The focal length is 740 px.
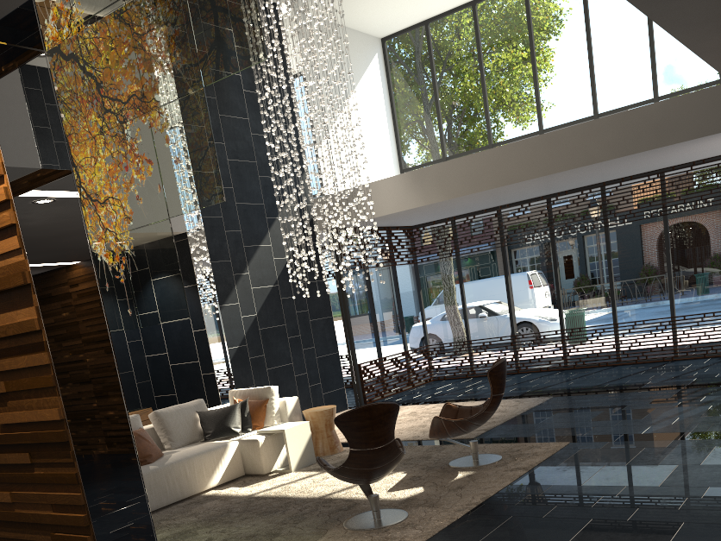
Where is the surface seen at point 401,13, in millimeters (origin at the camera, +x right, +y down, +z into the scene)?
(656, -3926, 13071)

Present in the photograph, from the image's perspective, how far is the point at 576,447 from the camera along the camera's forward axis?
6628mm

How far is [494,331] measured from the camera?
42.7 feet

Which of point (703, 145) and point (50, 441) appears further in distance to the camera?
point (703, 145)

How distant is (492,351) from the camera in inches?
514

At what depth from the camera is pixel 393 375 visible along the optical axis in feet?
42.1

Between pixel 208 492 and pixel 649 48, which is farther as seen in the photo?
pixel 649 48

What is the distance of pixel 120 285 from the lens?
15.5ft

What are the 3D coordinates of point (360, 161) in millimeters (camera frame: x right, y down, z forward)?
(-2, -1710, 12974)

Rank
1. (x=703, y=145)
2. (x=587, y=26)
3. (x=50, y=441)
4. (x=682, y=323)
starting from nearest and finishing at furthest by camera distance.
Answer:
(x=50, y=441) → (x=703, y=145) → (x=682, y=323) → (x=587, y=26)

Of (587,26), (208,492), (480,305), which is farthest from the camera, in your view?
(480,305)

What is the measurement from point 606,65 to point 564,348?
165 inches

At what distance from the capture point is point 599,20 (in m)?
11.9

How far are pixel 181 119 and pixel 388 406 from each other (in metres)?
2.16

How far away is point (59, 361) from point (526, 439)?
5265 millimetres

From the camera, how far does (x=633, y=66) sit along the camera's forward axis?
38.2 ft

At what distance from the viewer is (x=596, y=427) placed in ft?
24.1

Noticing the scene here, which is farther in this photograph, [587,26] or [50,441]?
[587,26]

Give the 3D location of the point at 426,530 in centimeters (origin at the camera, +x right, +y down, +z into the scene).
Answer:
(45, 174, 484)

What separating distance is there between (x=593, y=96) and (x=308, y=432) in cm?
716

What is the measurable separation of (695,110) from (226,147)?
5.73 metres

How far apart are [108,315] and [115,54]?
148 cm

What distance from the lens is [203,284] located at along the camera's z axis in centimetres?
970
